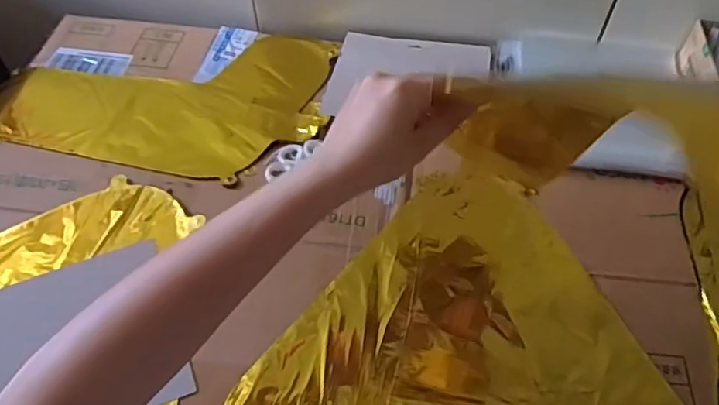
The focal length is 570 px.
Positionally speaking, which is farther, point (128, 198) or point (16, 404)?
point (128, 198)

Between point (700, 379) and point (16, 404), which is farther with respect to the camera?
point (700, 379)

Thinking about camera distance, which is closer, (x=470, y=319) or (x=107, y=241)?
(x=470, y=319)

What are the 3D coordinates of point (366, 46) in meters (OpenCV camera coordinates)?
(0.011, -0.205, 0.752)

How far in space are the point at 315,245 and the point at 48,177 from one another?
0.30m

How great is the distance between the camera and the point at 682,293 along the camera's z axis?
0.53 m

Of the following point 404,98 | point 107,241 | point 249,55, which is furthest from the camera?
point 249,55

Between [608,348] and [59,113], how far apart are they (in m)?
0.65

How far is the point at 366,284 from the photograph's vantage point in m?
0.54

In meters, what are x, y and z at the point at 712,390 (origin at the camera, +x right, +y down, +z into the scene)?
(0.313, 0.166, 0.485)

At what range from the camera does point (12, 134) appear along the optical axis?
26.23 inches

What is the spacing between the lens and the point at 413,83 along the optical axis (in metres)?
0.35

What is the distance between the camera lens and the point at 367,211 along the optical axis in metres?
0.59

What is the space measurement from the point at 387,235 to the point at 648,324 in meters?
0.26

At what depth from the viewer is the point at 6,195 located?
2.006ft

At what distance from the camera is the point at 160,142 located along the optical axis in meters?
0.66

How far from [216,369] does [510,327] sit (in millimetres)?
267

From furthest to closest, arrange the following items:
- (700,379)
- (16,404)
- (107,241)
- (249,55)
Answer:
1. (249,55)
2. (107,241)
3. (700,379)
4. (16,404)

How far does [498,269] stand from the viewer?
1.809ft

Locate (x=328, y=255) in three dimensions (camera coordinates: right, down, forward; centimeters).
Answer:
(-3.0, 5.3, 57.3)

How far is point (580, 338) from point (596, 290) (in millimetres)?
53

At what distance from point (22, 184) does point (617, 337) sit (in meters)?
0.62

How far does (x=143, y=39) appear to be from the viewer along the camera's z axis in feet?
2.48
